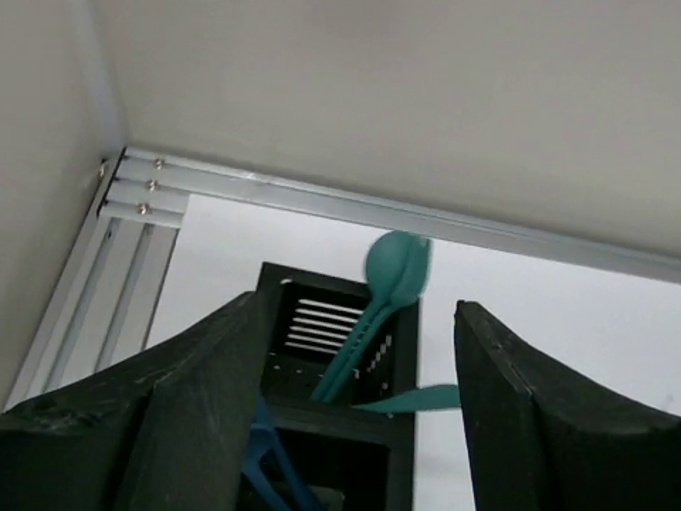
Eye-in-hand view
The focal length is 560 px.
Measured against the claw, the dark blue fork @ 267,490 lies left.
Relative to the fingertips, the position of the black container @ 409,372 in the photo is lower.
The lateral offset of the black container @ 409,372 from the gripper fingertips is 2.3 centimeters right.
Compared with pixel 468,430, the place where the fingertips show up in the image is higher.
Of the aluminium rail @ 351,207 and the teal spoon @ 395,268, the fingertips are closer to the teal spoon.
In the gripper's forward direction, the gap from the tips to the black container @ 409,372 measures 7.4 centimeters.
